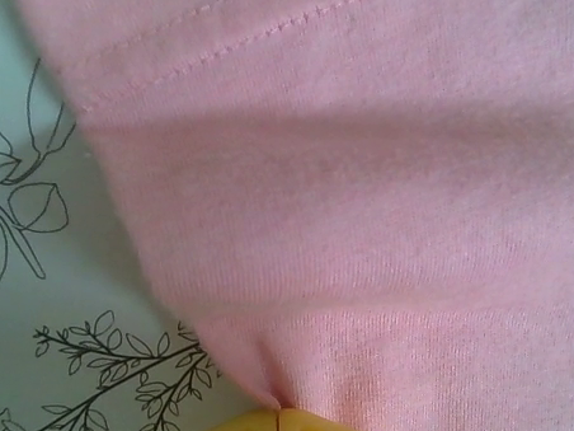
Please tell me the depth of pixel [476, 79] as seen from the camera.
8.8cm
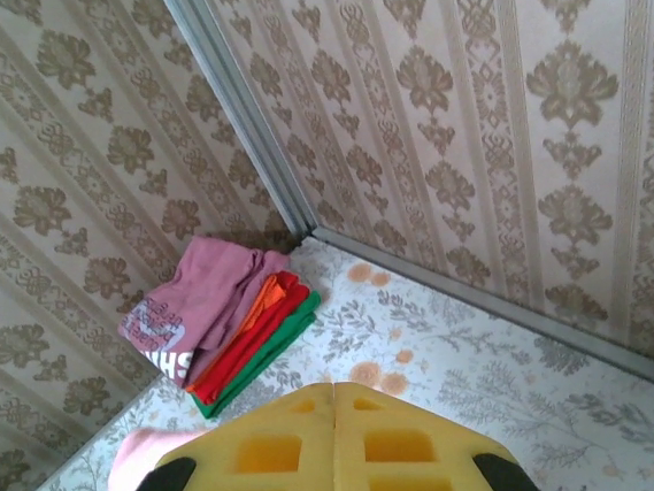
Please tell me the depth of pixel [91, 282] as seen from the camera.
65.8cm
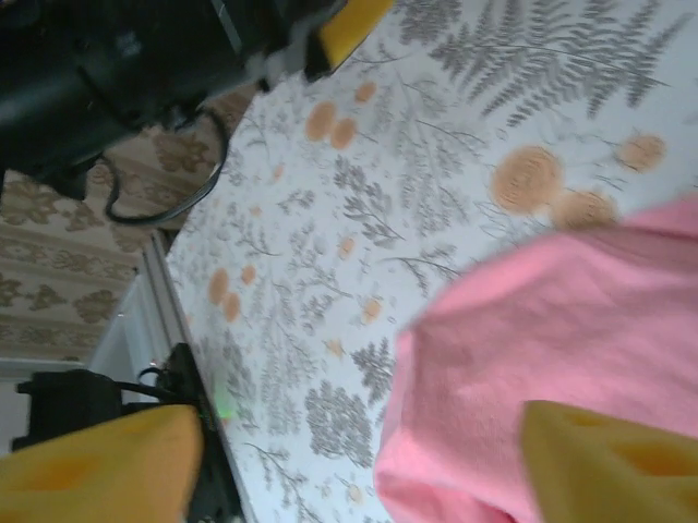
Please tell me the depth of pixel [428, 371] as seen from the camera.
24.3cm
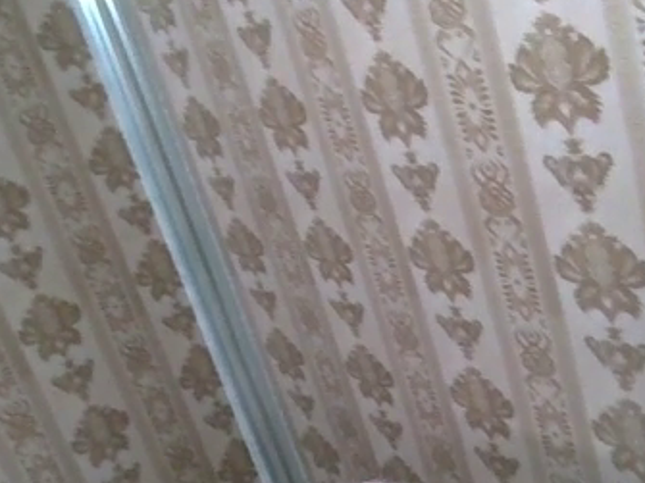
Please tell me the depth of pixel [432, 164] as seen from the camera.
56.5cm
